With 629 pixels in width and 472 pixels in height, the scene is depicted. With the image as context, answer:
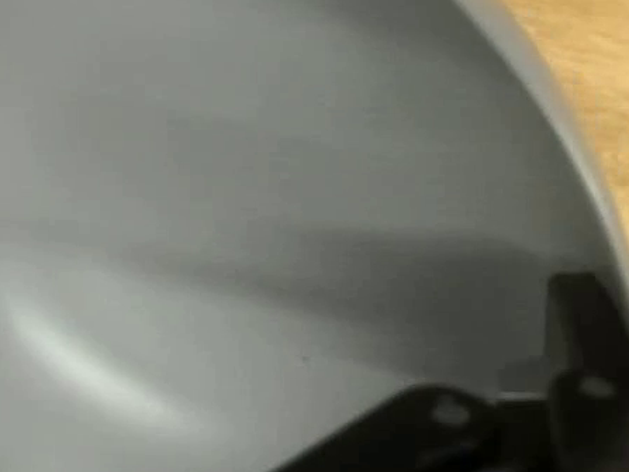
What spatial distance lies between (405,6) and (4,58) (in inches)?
3.07

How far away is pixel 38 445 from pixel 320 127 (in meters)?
0.097

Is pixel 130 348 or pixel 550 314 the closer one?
pixel 550 314

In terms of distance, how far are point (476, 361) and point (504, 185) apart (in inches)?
1.57

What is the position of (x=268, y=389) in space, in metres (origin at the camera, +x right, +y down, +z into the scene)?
(-0.010, 0.033, 0.226)

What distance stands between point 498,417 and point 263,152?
8.8 cm

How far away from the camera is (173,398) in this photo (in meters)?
0.234

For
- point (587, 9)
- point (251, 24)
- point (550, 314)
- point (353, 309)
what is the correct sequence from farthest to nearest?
point (587, 9), point (353, 309), point (251, 24), point (550, 314)

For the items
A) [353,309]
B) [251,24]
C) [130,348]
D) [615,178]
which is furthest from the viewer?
[615,178]

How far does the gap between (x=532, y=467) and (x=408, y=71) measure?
0.256 ft

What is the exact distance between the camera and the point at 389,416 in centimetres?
11.9

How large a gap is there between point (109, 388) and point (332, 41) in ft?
0.330

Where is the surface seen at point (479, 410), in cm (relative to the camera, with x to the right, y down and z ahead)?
(1.9, 2.1, 12.0)

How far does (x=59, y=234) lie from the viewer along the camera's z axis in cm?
22.3

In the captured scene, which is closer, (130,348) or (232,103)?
(232,103)

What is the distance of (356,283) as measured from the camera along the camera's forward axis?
0.207m

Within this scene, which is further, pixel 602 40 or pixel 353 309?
pixel 602 40

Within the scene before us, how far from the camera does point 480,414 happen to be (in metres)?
0.120

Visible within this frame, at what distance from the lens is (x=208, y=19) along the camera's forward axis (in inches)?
7.21

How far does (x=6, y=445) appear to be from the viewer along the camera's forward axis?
0.748ft

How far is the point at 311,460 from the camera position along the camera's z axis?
0.368 feet

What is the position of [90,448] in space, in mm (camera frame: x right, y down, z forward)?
(-48, 47, 232)

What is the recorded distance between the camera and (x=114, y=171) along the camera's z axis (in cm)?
21.1
